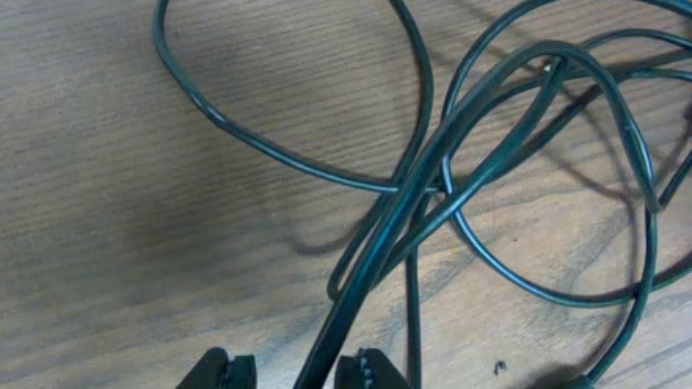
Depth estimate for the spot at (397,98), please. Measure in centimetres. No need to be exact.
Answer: 26 cm
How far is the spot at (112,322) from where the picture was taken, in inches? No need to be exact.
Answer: 8 in
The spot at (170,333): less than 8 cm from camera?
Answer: nope
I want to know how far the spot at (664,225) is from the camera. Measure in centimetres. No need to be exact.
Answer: 28 cm
